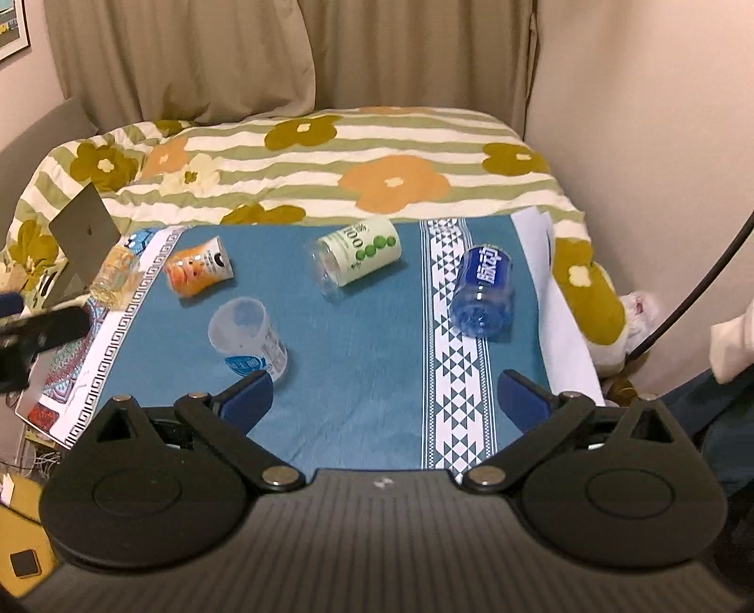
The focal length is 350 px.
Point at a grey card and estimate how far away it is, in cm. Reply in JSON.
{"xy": [85, 236], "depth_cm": 66.4}
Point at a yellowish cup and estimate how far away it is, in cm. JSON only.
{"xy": [114, 274], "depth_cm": 38.5}
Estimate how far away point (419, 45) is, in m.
1.149
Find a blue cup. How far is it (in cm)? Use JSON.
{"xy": [484, 290], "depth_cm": 33.8}
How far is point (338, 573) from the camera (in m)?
0.036
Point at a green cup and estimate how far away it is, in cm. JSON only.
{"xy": [356, 257], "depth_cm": 39.0}
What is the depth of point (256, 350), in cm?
29.5
